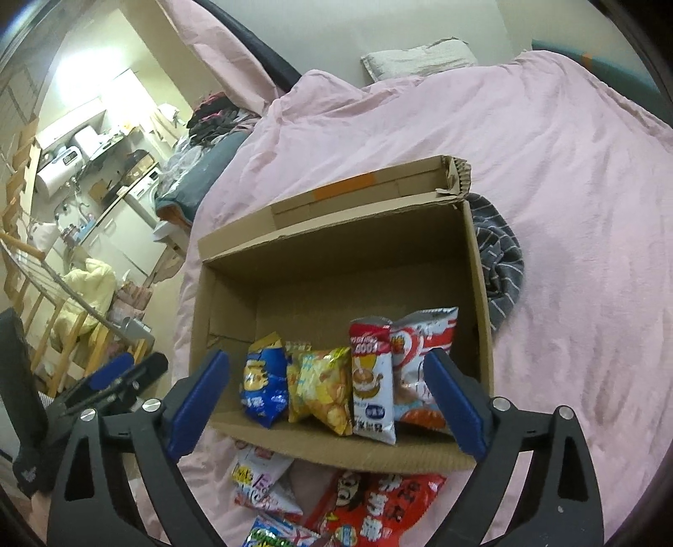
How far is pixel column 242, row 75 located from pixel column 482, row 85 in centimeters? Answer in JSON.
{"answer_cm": 89.8}
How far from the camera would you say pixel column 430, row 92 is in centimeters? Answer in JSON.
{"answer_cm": 62.4}
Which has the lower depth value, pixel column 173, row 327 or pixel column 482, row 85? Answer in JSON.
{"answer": "pixel column 482, row 85"}
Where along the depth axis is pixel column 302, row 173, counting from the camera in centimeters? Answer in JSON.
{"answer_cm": 58.7}
